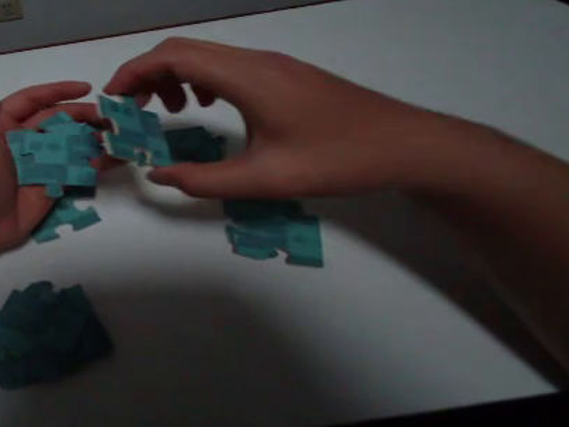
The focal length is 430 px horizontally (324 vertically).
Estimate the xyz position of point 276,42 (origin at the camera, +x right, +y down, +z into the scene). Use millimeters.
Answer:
(9, -255, 534)

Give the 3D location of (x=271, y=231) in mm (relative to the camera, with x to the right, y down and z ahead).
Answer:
(-7, 16, 342)

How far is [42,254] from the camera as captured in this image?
0.930 ft

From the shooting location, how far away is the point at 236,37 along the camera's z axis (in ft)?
1.698

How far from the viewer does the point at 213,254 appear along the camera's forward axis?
321 millimetres

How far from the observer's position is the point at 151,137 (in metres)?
0.231

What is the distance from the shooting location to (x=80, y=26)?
3.705 feet

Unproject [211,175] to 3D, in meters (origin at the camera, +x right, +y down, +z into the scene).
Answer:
(-0.029, -0.021, 0.227)

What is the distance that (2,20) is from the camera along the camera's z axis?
975mm

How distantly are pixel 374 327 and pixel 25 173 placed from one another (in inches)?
8.90

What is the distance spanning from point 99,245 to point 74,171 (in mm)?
74

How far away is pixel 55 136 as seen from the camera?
255 millimetres

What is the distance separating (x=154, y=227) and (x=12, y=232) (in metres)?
0.106

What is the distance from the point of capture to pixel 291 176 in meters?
0.228

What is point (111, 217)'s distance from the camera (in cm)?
31.4
